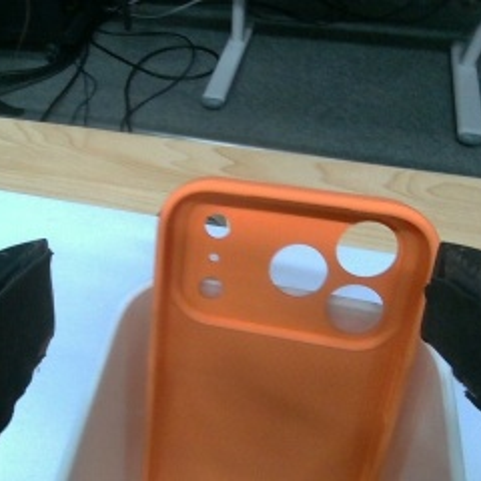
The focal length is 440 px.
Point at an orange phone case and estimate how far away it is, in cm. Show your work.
Position in the image: (275, 393)
Opposite edges: (153, 326), (415, 347)
Apparent span = √((415 - 153)² + (347 - 326)²) = 263 px
Real span ≈ 7.7 cm
Distance = focal length · real span / apparent span = 440 · 7.7 / 263 = 12.9 cm
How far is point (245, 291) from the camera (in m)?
0.135
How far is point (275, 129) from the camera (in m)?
1.293
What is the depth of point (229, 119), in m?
1.327
